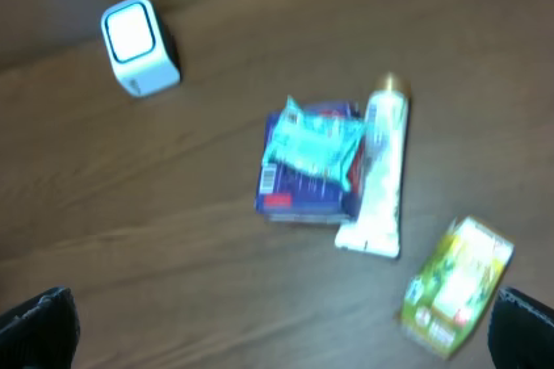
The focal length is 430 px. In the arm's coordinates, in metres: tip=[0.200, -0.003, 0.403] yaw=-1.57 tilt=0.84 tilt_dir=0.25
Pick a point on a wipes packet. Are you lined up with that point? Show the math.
Wipes packet: pixel (315, 141)
Going straight down, the gripper lands at: (383, 321)
Gap right in the image: about -0.056 m
Gap up in the image: about 0.187 m
Image right, in the arm's axes = (cos(yaw), sin(yaw)) = (cos(-1.57), sin(-1.57)) = (0.001, -1.000)
Image up, in the arm's axes = (-sin(yaw), cos(yaw)) = (1.000, 0.001)
Move = gap right * image right + gap up * image up = -0.056 * (0.001, -1.000) + 0.187 * (1.000, 0.001) = (0.187, 0.056) m
Goal = tip + move = (0.200, -0.003) + (0.187, 0.056) = (0.387, 0.053) m
Length of the move = sqrt(0.187^2 + 0.056^2) = 0.195 m
Lined up (within 0.02 m)? 0.195 >= 0.02, so no
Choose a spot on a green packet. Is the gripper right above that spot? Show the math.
Green packet: pixel (456, 281)
Going straight down, the gripper lands at: (383, 321)
Gap right in the image: about 0.075 m
Gap up in the image: about 0.036 m
Image right, in the arm's axes = (cos(yaw), sin(yaw)) = (cos(-1.57), sin(-1.57)) = (0.001, -1.000)
Image up, in the arm's axes = (-sin(yaw), cos(yaw)) = (1.000, 0.001)
Move = gap right * image right + gap up * image up = 0.075 * (0.001, -1.000) + 0.036 * (1.000, 0.001) = (0.036, -0.075) m
Goal = tip + move = (0.200, -0.003) + (0.036, -0.075) = (0.236, -0.078) m
Length of the move = sqrt(0.036^2 + (-0.075)^2) = 0.083 m
Lined up (within 0.02 m)? 0.083 >= 0.02, so no
